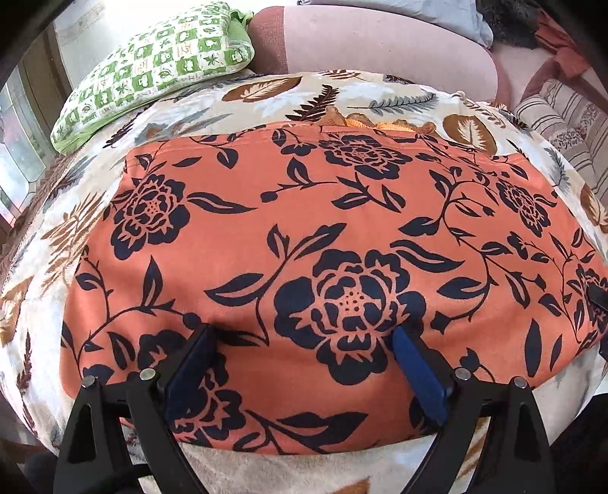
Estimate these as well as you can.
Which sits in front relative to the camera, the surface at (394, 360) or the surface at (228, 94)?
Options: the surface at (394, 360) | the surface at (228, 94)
the surface at (394, 360)
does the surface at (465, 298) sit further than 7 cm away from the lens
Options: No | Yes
Yes
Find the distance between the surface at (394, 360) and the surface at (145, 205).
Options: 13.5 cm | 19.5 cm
19.5 cm
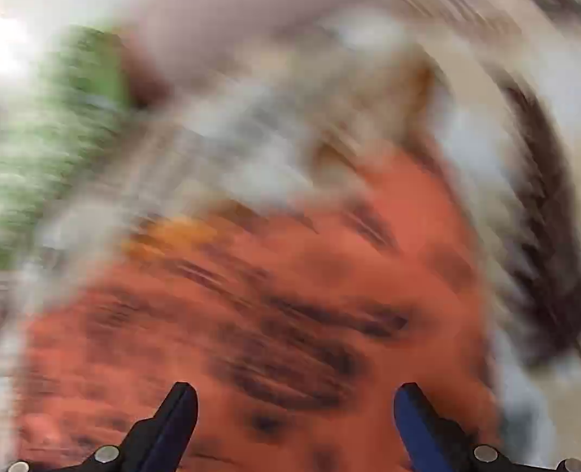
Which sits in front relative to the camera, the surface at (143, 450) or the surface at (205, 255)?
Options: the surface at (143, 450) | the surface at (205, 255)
the surface at (143, 450)
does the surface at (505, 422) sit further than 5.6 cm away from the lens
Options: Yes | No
Yes
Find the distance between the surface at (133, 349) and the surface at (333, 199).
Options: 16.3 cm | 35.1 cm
16.3 cm
